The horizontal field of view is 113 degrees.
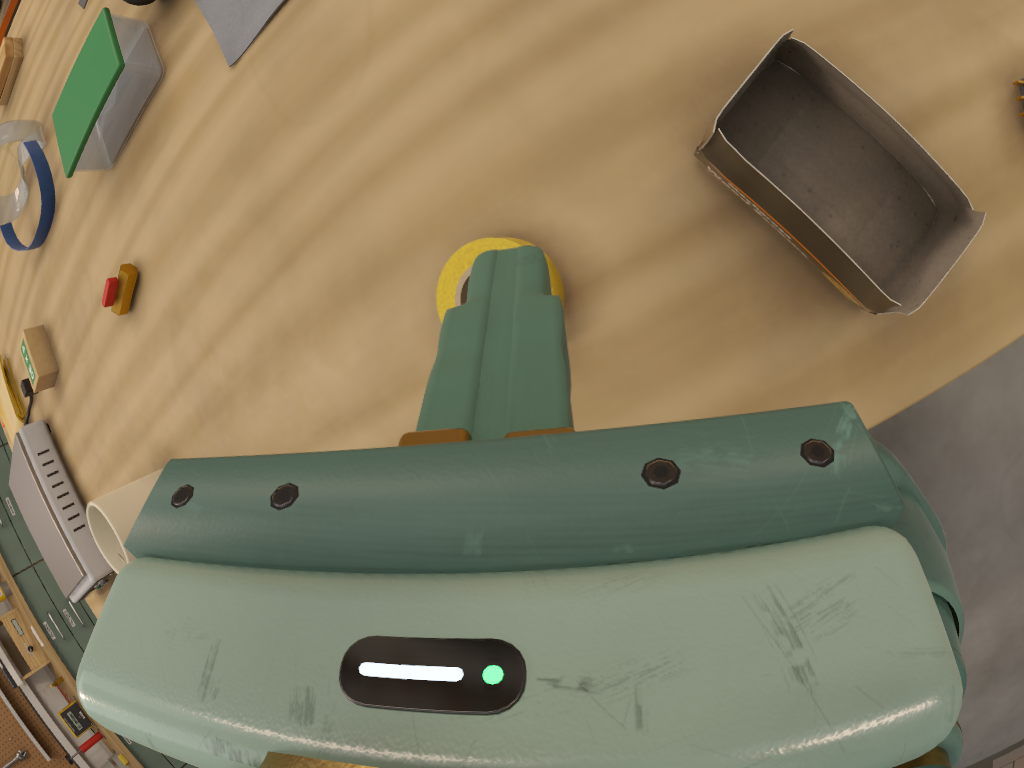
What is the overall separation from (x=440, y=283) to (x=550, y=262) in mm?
56

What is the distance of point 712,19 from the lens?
0.19m

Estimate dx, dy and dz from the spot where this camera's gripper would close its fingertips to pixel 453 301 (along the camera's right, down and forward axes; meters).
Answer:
(-0.030, -0.010, 0.108)

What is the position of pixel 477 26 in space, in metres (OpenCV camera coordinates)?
(-0.018, -0.191, 0.231)

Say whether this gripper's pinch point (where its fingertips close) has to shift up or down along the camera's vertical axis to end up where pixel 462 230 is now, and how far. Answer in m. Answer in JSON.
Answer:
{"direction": "up", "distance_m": 0.050}

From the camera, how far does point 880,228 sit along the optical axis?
19.1cm

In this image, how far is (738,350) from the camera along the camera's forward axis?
233 millimetres

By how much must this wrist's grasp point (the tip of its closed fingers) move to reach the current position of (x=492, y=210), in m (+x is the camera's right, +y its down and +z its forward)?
(-0.011, -0.058, 0.108)

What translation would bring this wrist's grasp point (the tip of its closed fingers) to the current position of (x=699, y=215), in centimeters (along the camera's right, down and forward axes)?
(8.7, -4.8, 7.3)

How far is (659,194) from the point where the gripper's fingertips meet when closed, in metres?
0.12

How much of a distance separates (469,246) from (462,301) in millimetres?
28

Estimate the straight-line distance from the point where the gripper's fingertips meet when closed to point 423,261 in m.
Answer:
0.14

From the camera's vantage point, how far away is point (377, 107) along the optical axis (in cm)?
26.3

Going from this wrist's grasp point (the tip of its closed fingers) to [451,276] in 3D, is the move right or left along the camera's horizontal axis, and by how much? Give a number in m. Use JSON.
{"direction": "left", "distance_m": 0.031}

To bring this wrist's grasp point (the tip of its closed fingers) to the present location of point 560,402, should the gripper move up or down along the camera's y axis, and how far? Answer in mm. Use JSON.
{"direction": "down", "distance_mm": 34}

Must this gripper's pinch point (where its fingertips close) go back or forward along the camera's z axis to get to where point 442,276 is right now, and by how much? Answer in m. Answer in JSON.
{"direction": "forward", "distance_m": 0.107}

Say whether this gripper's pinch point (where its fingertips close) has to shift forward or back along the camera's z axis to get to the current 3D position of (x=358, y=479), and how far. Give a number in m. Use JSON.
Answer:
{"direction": "back", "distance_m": 0.082}

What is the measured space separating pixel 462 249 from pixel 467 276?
14mm

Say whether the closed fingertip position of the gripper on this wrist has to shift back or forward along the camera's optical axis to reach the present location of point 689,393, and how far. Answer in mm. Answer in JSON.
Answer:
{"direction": "forward", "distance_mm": 98}

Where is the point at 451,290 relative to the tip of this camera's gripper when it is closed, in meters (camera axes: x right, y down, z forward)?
(-0.031, -0.016, 0.107)
